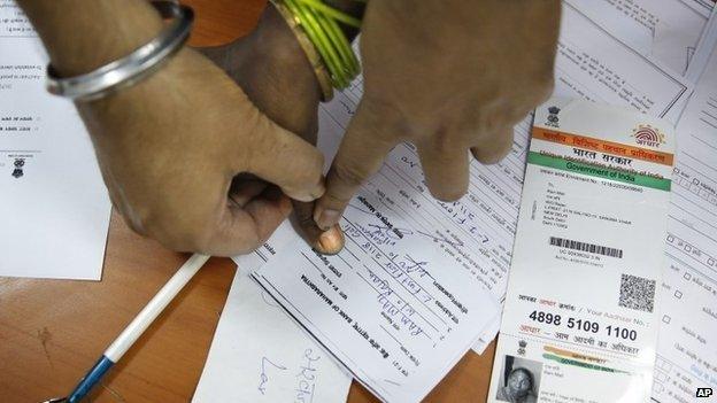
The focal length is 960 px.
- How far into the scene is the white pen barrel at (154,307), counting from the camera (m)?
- The camera is 0.59m from the white pen barrel at (154,307).
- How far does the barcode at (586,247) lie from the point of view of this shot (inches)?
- The barcode at (586,247) sits about 24in away.
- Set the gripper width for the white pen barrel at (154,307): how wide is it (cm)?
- 1cm
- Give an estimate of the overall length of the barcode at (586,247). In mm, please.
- About 46mm.
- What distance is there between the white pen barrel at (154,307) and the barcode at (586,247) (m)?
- approx 0.27m
